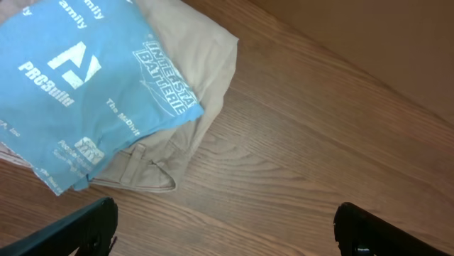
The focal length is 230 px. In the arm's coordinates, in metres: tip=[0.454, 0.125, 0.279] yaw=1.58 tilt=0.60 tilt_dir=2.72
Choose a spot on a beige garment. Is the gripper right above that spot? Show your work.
Beige garment: pixel (147, 167)
Where the gripper would land: (180, 166)
Error right in the image ~ -0.043 m
Error up in the image ~ -0.001 m
Image right, in the arm's axes = (cos(yaw), sin(yaw)) = (cos(1.58), sin(1.58)) = (-0.009, 1.000)
Image up, in the arm's axes = (-sin(yaw), cos(yaw)) = (-1.000, -0.009)
Move = error right * image right + error up * image up = -0.043 * (-0.009, 1.000) + (-0.001) * (-1.000, -0.009) = (0.001, -0.043) m
Target = tip + move = (0.454, 0.125) + (0.001, -0.043) = (0.455, 0.082) m
Distance to move = sqrt(0.001**2 + (-0.043)**2) = 0.043 m
Lined up (within 0.02 m)? 0.043 >= 0.02, so no
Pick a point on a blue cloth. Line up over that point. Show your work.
Blue cloth: pixel (95, 89)
Where the gripper would land: (180, 166)
Error right in the image ~ -0.101 m
Error up in the image ~ 0.090 m
Image right, in the arm's axes = (cos(yaw), sin(yaw)) = (cos(1.58), sin(1.58)) = (-0.009, 1.000)
Image up, in the arm's axes = (-sin(yaw), cos(yaw)) = (-1.000, -0.009)
Move = error right * image right + error up * image up = -0.101 * (-0.009, 1.000) + 0.090 * (-1.000, -0.009) = (-0.089, -0.102) m
Target = tip + move = (0.454, 0.125) + (-0.089, -0.102) = (0.365, 0.023) m
Distance to move = sqrt((-0.089)**2 + (-0.102)**2) = 0.135 m
Lined up to begin with (within 0.02 m)? 0.135 >= 0.02, so no
